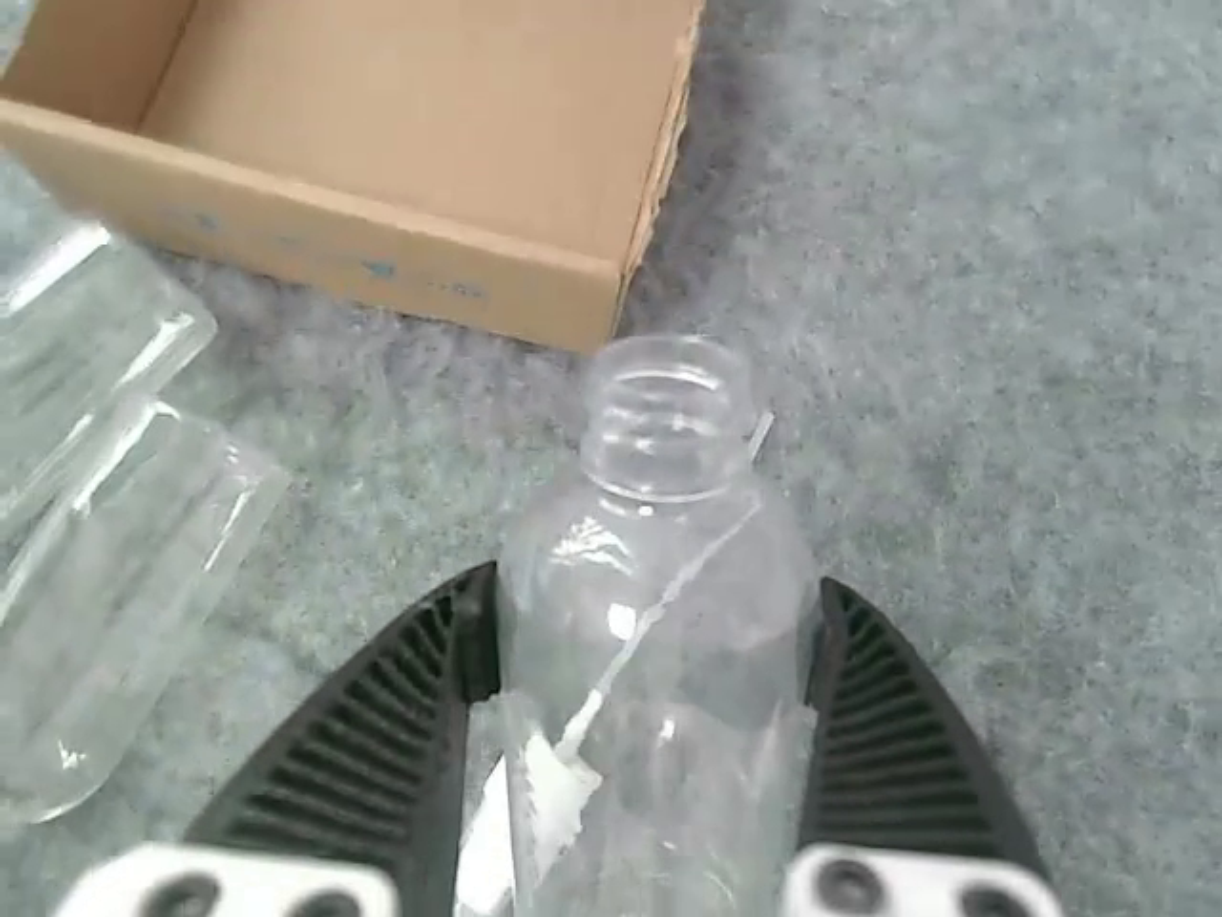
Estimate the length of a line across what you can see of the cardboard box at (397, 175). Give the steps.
Actual size ~ 16.0 cm
Edges: (39, 175), (669, 175)
Apparent size = 669 - 39 = 630 px
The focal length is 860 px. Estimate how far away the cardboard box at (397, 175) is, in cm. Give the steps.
Depth = focal length * actual size / apparent size = 860 * 16.0 / 630 = 21.8 cm
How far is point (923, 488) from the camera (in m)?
0.249
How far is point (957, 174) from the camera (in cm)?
27.8
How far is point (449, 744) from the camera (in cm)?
10.0
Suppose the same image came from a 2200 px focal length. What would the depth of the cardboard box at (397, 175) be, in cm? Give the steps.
Depth = focal length * actual size / apparent size = 2200 * 16.0 / 630 = 55.9 cm
